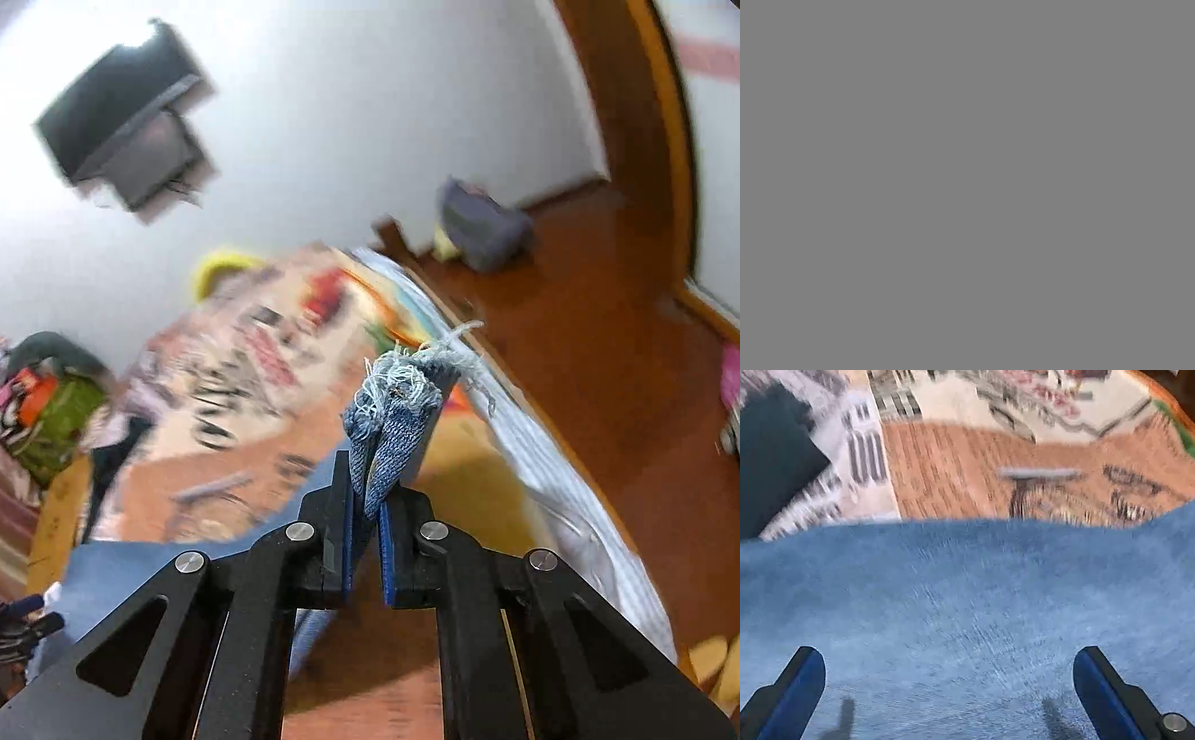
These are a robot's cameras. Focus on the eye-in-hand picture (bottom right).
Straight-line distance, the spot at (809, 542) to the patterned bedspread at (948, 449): 153 mm.
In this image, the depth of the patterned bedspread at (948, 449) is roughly 301 mm.
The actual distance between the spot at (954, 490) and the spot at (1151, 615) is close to 180 mm.
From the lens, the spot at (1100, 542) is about 239 mm away.
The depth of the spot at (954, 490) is 280 mm.
